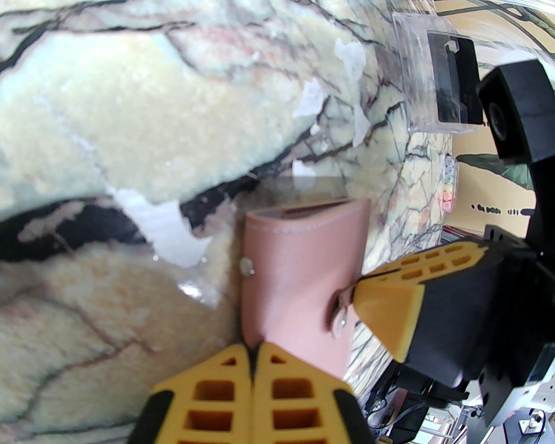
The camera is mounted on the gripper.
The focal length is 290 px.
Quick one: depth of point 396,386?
About 37.4cm.

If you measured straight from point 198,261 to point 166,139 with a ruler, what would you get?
About 3.4cm.

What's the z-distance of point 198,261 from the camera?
About 7.8cm.

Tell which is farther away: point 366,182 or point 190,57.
Point 366,182.

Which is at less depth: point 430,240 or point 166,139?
Point 166,139.

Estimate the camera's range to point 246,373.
About 7.0cm.

